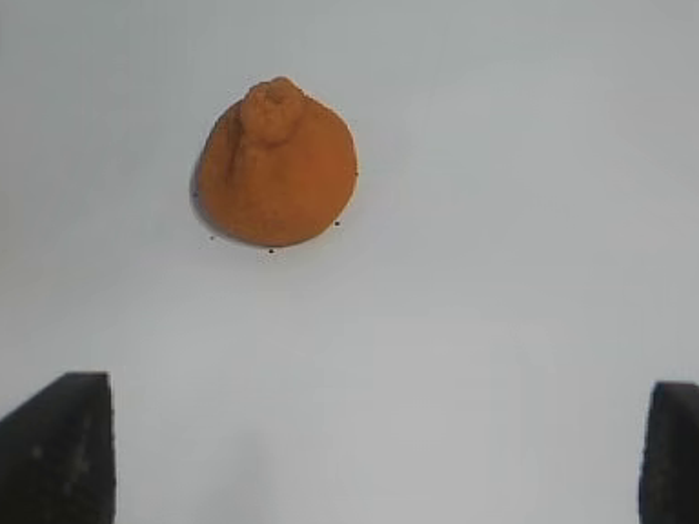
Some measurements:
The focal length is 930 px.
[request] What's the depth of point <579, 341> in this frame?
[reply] 427 millimeters
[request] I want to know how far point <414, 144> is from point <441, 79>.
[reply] 62 millimeters
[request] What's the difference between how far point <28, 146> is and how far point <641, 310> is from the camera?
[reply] 102 millimeters
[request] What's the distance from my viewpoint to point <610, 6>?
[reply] 597 millimeters
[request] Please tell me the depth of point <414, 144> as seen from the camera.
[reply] 520 millimeters
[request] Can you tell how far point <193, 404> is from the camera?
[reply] 418 millimeters
